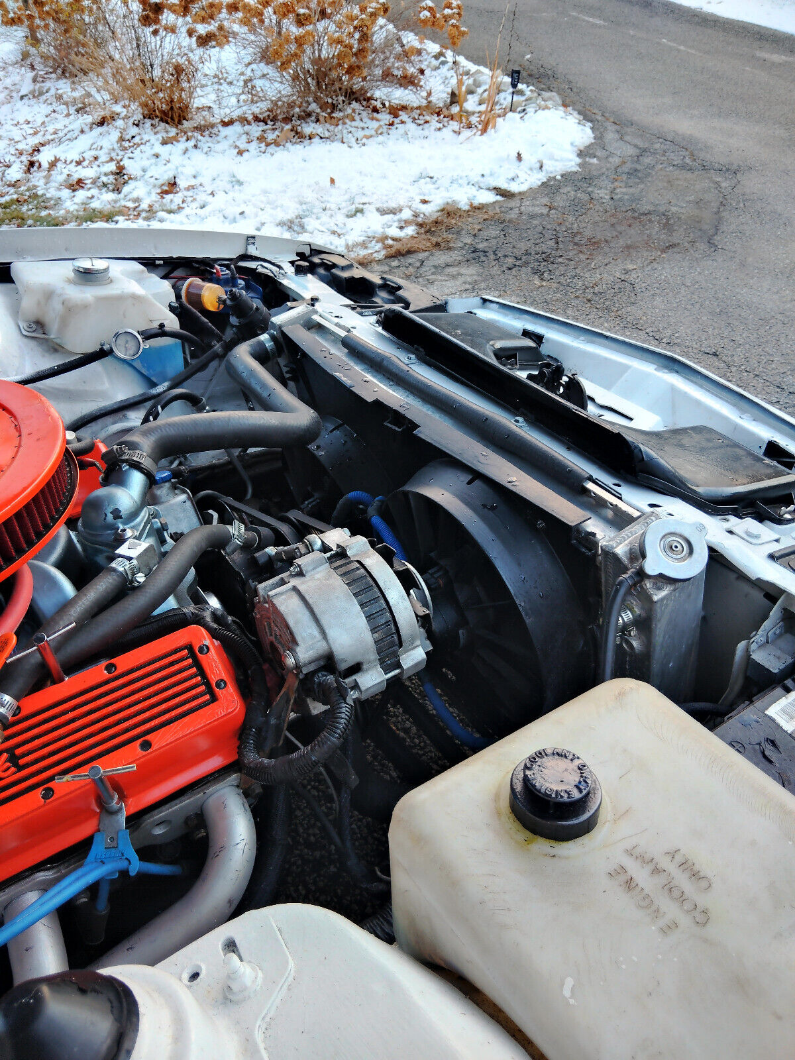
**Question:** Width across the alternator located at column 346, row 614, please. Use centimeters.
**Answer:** 13.4 cm

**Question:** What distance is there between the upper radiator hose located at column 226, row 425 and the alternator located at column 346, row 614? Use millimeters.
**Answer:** 342 mm

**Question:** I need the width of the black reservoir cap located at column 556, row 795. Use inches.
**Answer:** 2.6 in

